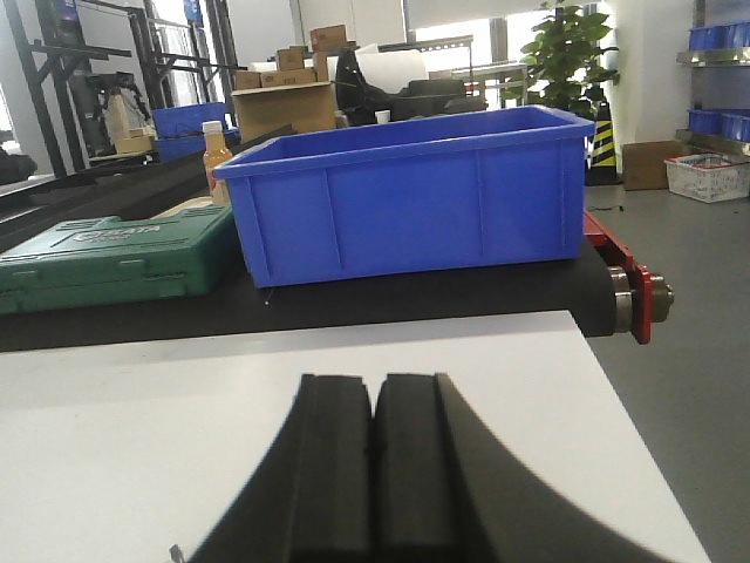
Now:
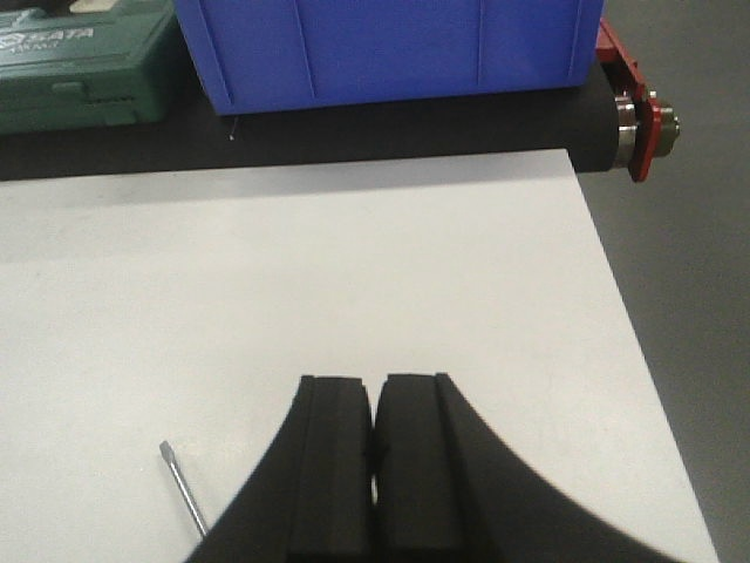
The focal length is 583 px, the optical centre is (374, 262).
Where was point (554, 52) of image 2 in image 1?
[548, 229]
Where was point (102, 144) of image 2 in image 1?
[152, 314]
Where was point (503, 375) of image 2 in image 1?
hidden
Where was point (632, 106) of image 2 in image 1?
[624, 274]
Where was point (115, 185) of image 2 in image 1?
[158, 347]
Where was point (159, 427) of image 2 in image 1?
[172, 537]
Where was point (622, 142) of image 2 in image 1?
[620, 304]
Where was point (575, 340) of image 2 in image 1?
[588, 456]
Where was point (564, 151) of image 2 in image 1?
[566, 312]
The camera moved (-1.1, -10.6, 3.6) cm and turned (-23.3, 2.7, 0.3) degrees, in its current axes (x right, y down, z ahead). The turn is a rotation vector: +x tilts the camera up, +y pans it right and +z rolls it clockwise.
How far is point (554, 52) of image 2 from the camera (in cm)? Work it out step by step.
In image 1: (548, 229)
Lens distortion: small
Corrected for the turn = (548, 229) rotated by (23.3, -2.7, -0.3) degrees = (535, -28)
Parallax in y = -28 - 52 = -80 px
Pixels from centre = -28 - 262 = -290 px
Depth = (focal length · move down - pixels from centre · move ahead) / parallax = (583 · (-10.6) - (-290) · 3.6) / (-80) = (-6179.8 - (-1044)) / (-80) = -5135.8 / (-80) = 64.2 cm
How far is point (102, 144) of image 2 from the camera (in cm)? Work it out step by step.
In image 1: (152, 314)
Lens distortion: small
Corrected for the turn = (152, 314) rotated by (23.3, -2.7, -0.3) degrees = (108, 70)
Parallax in y = 70 - 144 = -74 px
Pixels from centre = 70 - 262 = -192 px
Depth = (focal length · move down - pixels from centre · move ahead) / parallax = (583 · (-10.6) - (-192) · 3.6) / (-74) = (-6179.8 - (-691.2)) / (-74) = -5488.6 / (-74) = 74.2 cm
